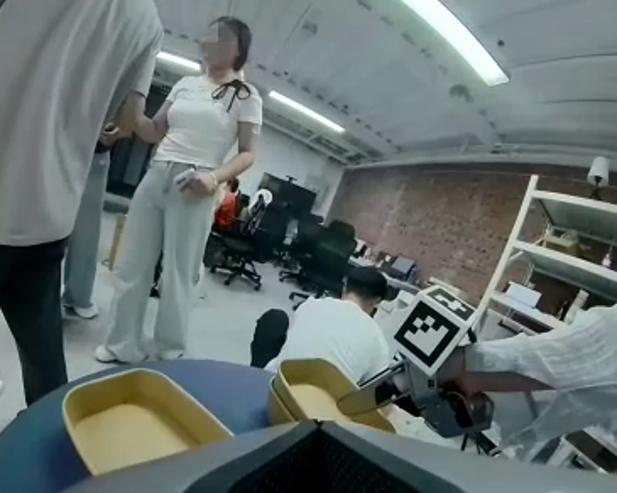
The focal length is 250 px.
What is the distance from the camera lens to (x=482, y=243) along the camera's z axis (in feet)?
7.93

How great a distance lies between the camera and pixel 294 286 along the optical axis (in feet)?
11.90

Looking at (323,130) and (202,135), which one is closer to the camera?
(202,135)

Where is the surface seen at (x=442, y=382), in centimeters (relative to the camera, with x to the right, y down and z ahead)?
(14.7, 14.3, 23.0)

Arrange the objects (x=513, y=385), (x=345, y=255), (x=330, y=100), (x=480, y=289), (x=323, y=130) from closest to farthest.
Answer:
1. (x=513, y=385)
2. (x=480, y=289)
3. (x=345, y=255)
4. (x=330, y=100)
5. (x=323, y=130)

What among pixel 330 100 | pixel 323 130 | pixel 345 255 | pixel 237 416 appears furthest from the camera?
pixel 323 130

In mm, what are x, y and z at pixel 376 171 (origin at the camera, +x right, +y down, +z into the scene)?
(1221, -1406, 4656)

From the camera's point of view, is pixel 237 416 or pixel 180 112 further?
pixel 180 112

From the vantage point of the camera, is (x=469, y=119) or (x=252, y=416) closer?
(x=252, y=416)

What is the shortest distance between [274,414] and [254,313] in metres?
2.05

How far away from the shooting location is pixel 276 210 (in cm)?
315.2

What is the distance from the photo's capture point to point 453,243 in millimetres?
2737

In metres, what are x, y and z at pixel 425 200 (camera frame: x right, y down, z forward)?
(1.581, -0.678, 3.370)

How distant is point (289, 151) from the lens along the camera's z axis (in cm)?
501.4

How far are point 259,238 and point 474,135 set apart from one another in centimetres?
298.2

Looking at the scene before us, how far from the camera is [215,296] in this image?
225.9 cm

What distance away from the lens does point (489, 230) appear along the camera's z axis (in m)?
2.40

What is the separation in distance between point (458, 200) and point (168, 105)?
3042 millimetres

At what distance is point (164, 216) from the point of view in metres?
1.08

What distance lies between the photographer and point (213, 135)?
3.509 feet

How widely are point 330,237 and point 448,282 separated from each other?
4.796 feet

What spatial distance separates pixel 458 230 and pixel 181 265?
9.322 feet

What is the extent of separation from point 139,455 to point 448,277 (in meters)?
3.02
